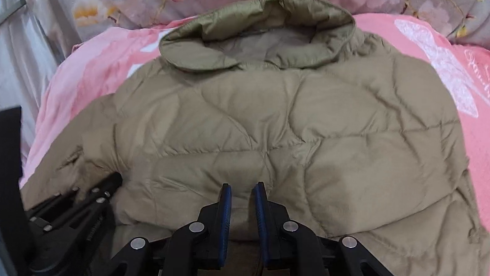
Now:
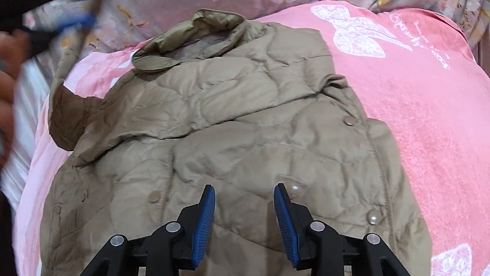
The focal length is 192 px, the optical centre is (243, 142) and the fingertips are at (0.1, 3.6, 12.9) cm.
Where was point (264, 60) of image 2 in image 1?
[397, 107]
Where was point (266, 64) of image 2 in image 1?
[400, 117]
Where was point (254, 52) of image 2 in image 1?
[376, 84]
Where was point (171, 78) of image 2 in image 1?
[233, 97]
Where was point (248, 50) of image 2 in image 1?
[366, 78]
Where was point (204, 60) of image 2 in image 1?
[286, 70]
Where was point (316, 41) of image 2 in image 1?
[444, 93]
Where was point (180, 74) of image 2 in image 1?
[251, 93]
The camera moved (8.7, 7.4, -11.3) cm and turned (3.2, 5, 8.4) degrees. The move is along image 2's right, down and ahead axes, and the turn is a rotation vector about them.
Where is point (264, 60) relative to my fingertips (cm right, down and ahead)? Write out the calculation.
Match in image 1: (397, 107)
Lens distortion: too large to triangulate
Estimated depth ≈ 25.5 cm
Right of the camera ≈ 3.0 cm
Down from the camera ≈ -11.7 cm
From the fingertips = (right, down, depth) - fingertips = (3.0, -11.7, 25.5) - (0.1, 3.6, 12.9) = (2.9, -15.3, 12.6) cm
Between the fingers? no
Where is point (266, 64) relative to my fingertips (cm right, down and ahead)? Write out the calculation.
Match in image 1: (400, 117)
Lens distortion: too large to triangulate
Estimated depth ≈ 25.1 cm
Right of the camera ≈ 3.2 cm
Down from the camera ≈ -10.9 cm
From the fingertips = (right, down, depth) - fingertips = (3.2, -10.9, 25.1) - (0.1, 3.6, 12.9) = (3.1, -14.5, 12.2) cm
Between the fingers? no
